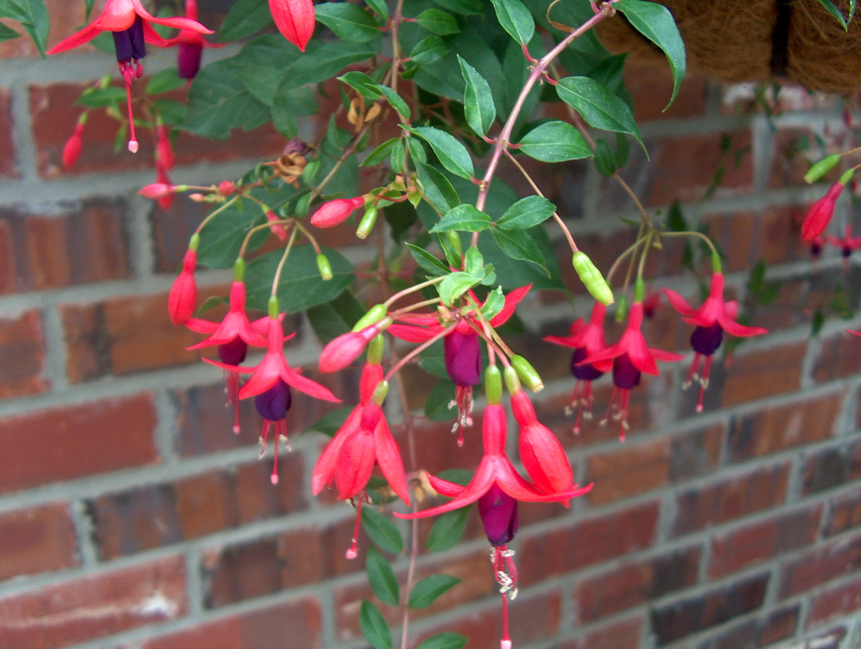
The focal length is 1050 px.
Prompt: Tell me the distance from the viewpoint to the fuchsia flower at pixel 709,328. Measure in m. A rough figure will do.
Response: ~0.60 metres

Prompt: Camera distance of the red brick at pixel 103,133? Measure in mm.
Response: ~710 millimetres

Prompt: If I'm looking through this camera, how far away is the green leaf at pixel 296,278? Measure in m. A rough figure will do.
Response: ~0.60 metres

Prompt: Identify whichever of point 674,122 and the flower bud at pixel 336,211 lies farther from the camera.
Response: point 674,122

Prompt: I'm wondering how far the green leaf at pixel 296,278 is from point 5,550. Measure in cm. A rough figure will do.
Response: ~35 centimetres

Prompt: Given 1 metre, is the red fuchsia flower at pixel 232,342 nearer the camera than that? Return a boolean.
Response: true

